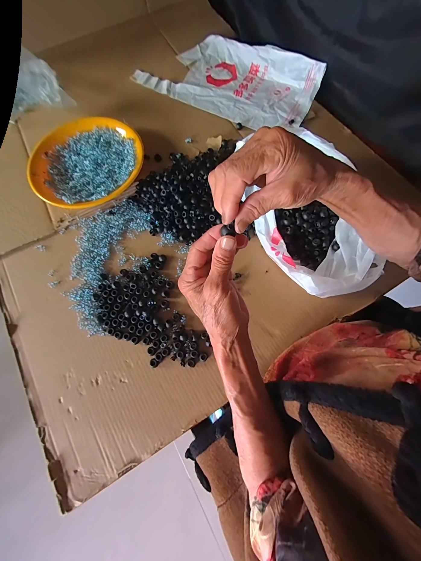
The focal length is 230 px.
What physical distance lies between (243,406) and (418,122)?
2.026 ft

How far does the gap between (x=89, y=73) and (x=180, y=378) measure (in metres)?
0.837

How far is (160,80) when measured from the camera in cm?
60.3

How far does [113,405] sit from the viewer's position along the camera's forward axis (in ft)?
1.221

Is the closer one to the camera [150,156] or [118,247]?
[118,247]

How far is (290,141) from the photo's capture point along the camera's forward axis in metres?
0.170

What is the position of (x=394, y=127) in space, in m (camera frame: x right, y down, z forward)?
(0.392, -0.327, 0.480)

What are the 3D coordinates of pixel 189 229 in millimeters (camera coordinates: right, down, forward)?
(-44, -105, 462)

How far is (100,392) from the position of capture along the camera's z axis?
0.379 meters

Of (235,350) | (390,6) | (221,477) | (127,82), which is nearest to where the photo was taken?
(235,350)

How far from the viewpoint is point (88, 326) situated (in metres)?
0.410

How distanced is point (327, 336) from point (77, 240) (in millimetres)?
512

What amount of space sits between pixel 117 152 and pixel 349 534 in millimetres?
651

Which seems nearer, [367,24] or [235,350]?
[235,350]

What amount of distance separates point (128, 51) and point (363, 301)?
2.926ft

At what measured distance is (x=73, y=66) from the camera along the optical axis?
2.069 feet

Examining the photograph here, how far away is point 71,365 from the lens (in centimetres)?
39.3

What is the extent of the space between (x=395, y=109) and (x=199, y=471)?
0.785m

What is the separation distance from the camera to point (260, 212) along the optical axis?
199 mm

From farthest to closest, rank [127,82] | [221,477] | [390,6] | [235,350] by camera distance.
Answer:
[127,82] > [390,6] > [221,477] > [235,350]

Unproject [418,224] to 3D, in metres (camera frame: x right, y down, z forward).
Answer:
(0.237, -0.065, 0.257)

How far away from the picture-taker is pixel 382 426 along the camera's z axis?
0.155 meters

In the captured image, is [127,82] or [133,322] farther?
[127,82]
